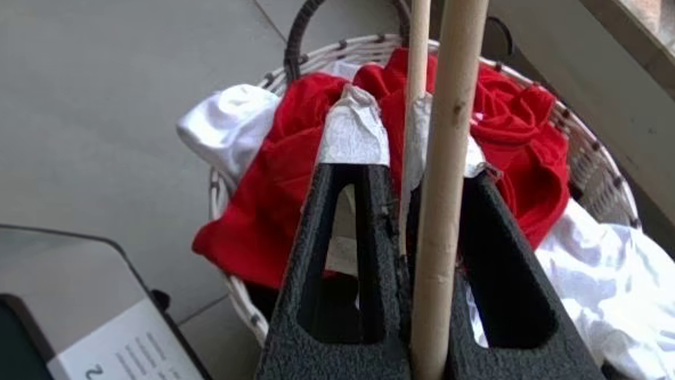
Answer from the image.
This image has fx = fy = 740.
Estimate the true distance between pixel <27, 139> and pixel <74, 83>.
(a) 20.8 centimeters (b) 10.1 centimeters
(b)
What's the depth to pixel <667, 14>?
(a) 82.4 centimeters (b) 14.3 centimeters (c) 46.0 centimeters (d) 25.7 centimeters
(a)
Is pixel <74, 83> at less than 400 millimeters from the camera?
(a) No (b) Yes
(a)
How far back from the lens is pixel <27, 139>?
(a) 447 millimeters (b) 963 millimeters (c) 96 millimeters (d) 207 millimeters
(b)
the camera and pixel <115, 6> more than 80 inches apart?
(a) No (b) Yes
(a)
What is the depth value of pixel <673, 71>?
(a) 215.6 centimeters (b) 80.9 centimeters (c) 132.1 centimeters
(b)
